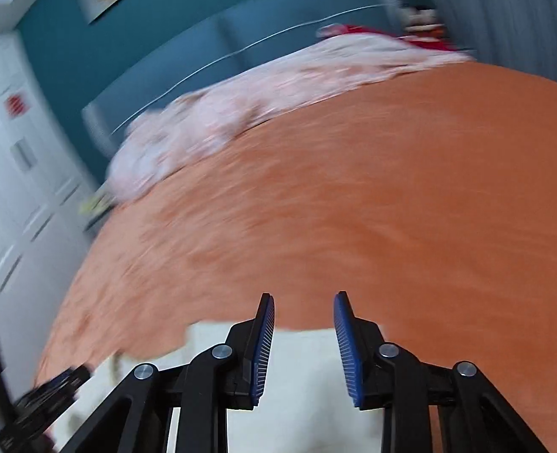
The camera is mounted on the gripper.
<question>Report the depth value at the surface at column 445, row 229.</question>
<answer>Looks like 0.234 m.</answer>
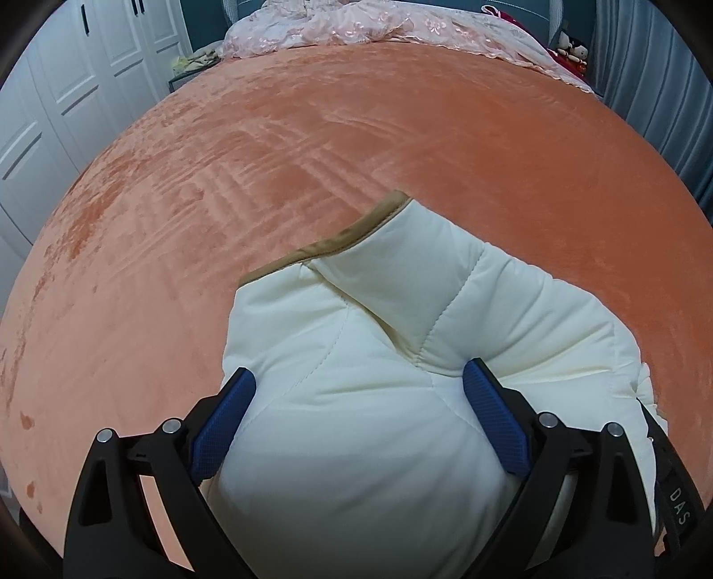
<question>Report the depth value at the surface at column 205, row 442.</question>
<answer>Looks like 0.068 m.</answer>
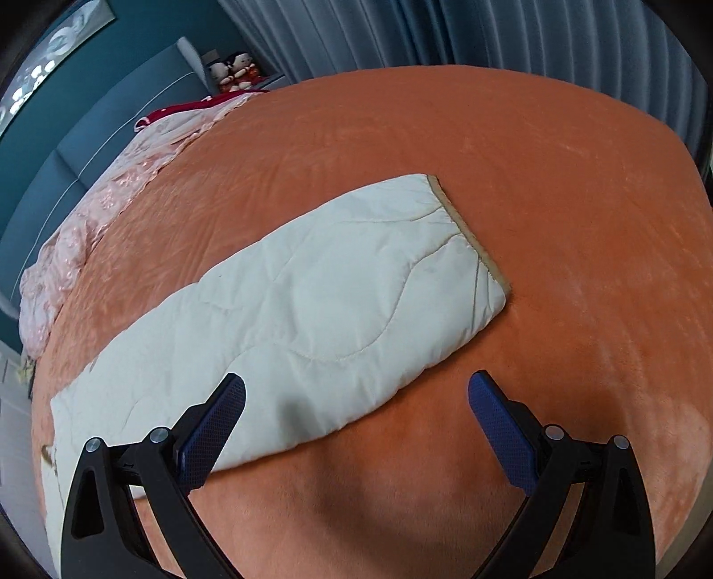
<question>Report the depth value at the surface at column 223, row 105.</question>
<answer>Looks like 0.841 m.</answer>
